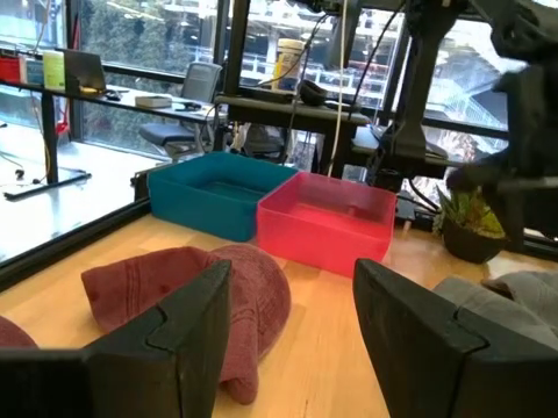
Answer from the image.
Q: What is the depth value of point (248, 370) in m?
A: 0.29 m
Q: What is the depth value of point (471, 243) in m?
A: 0.60 m
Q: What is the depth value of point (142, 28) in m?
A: 3.39 m
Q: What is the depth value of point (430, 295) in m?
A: 0.08 m
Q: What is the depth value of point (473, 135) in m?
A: 2.93 m
